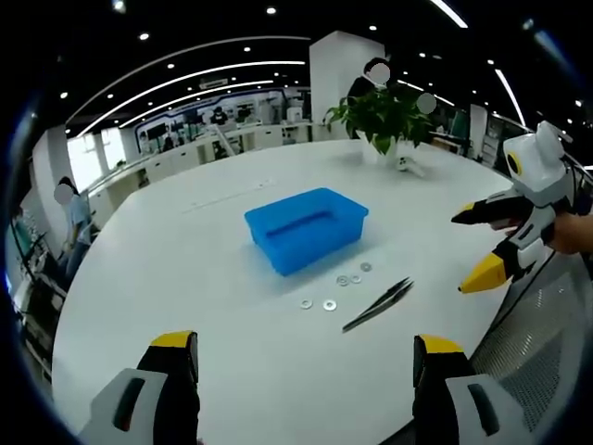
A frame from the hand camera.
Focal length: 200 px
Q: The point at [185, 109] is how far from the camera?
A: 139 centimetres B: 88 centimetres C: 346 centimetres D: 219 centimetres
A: C
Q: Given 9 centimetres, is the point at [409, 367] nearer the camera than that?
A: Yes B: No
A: B
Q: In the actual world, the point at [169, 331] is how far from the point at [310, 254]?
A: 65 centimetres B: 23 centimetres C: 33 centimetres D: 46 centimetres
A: B
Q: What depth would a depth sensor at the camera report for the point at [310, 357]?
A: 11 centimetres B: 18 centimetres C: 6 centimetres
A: B
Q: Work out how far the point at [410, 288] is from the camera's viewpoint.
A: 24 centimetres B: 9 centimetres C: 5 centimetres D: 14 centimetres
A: A
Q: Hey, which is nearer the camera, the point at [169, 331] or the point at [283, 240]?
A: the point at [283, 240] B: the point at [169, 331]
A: B
